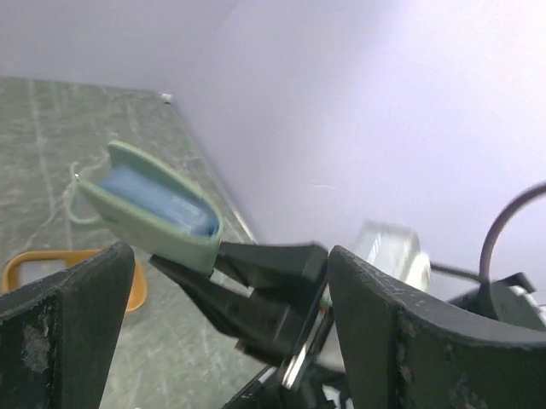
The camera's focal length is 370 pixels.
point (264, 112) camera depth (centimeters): 87.3
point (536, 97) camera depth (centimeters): 61.4
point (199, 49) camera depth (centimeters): 92.1
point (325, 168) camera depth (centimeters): 81.6
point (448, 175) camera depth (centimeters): 69.5
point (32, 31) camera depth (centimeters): 61.5
